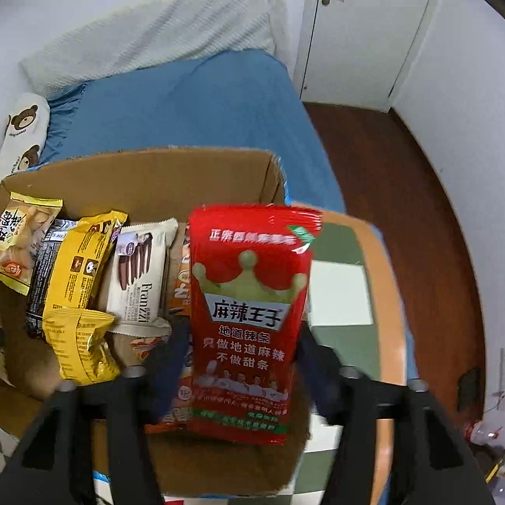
To pass between the red spicy-strip packet at x=250, y=253 and the white packet at x=140, y=262 without going around either, which side of the red spicy-strip packet at x=250, y=253 should the fingers skim past, left or right? Answer: left
If I pad the canvas so the white packet at x=140, y=262 ends up centred, which side needs no padding, right or left? Answer: right
Moving sideways, through which edge could the cardboard box at x=155, y=185 leave the frame after the shorter trip: right or left? Answer: left
